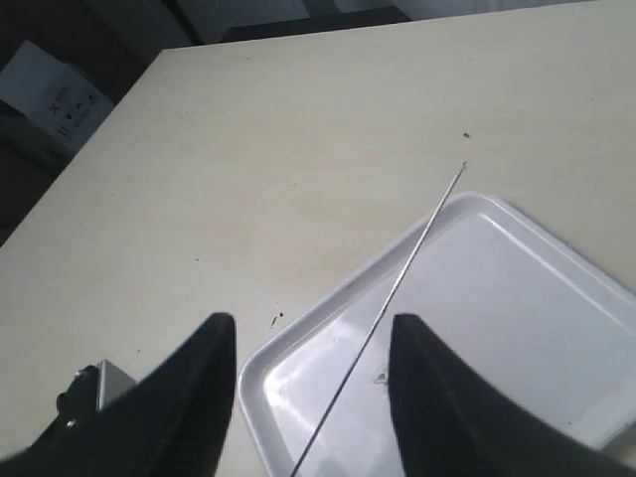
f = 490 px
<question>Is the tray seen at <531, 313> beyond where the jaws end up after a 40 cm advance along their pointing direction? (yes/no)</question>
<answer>no</answer>
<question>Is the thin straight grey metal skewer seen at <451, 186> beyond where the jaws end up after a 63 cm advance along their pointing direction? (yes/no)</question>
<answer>no</answer>
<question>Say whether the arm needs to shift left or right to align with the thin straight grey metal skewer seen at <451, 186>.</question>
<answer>Going by the photo, right.</answer>
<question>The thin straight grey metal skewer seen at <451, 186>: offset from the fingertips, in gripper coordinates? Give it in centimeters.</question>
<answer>Measured from the fingertips in the end effector's frame, the thin straight grey metal skewer seen at <451, 186> lies 12.1 cm to the right, 5.0 cm down and 30.3 cm forward.</answer>
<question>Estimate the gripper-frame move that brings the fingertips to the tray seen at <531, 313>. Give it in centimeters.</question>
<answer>The hand-frame displacement from the fingertips to the tray seen at <531, 313> is 14.5 cm to the right, 10.2 cm down and 18.1 cm forward.</answer>
